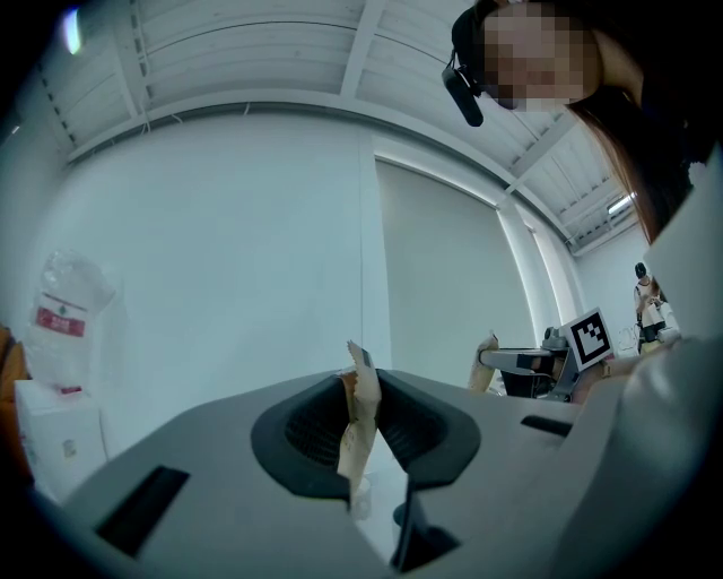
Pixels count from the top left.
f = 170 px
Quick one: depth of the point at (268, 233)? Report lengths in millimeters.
Depth: 556 mm.
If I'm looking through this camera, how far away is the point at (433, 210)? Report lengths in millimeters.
About 1187 mm.
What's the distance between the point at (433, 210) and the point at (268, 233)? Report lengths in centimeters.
Around 115.1 cm.
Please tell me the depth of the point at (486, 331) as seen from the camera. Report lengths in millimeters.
It's about 955 mm away.
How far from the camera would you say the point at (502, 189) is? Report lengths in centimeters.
Depth: 150.2 cm.
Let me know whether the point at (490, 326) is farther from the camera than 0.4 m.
Yes
